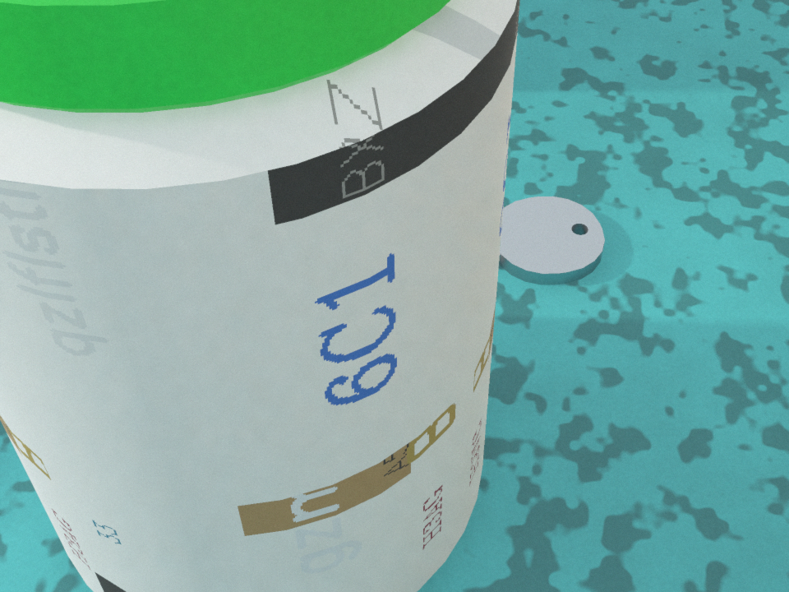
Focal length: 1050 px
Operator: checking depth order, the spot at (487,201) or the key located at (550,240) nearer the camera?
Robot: the spot at (487,201)
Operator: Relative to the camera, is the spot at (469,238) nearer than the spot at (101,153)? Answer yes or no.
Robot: no
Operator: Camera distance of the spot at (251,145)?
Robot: 10.2 cm
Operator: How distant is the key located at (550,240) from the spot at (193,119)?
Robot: 15.8 cm
